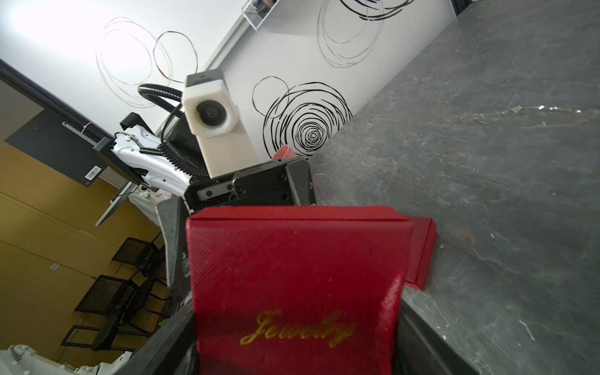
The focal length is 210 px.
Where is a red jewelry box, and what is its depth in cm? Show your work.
Location: (298, 274)
Edge pixels: (192, 290), (401, 290)
Size in the image = 401 − 192 = 209 px
True size ≈ 7.5 cm
Distance from the camera = focal length × true size / size in the image = 210 × 7.5 / 209 = 7.5 cm
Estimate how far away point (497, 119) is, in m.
0.32
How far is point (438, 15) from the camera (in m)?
0.62
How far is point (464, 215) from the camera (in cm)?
28.1
